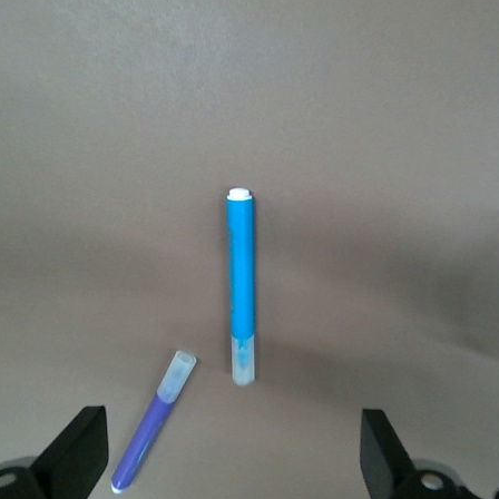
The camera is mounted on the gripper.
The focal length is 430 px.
in-plane offset from the gripper axis to the blue marker near (238,204) (cm) = 0.6 to the left, 8.3 up
TCP approach distance the blue marker near (238,204) (cm) = 10.4
